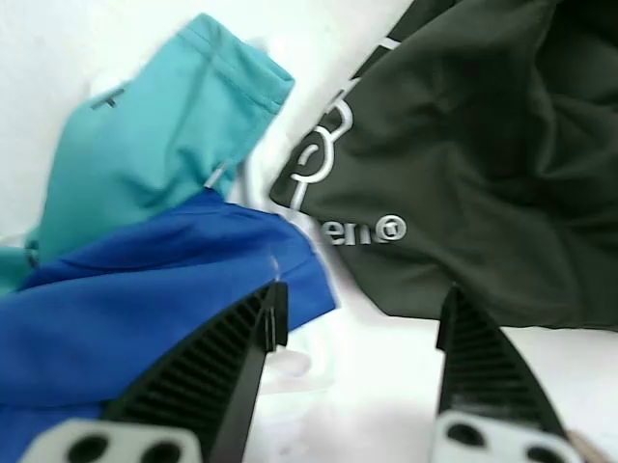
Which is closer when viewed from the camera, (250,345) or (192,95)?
(250,345)

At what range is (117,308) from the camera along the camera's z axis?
0.648ft

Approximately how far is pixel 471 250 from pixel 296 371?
0.375 feet

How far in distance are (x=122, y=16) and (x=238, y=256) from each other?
0.14 meters

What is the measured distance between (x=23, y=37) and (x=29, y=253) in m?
0.12

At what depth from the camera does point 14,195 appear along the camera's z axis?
261 millimetres

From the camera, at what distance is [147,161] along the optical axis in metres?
0.22

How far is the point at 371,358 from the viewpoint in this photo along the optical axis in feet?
0.86

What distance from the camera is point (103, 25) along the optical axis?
0.23m

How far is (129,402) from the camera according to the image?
83 mm

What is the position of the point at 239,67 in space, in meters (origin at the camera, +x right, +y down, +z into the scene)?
(-0.030, -0.081, 0.224)

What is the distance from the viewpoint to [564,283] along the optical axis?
0.24 m

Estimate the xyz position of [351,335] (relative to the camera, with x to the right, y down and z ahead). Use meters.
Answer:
(0.031, 0.065, 0.260)

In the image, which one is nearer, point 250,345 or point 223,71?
point 250,345

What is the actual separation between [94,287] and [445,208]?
17.9 cm

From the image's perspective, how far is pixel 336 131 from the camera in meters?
0.23

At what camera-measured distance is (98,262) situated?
0.22 m

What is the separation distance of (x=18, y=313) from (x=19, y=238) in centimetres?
7.5

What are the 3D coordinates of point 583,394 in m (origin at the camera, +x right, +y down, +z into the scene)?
(0.164, 0.097, 0.252)

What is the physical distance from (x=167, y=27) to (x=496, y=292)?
8.83 inches
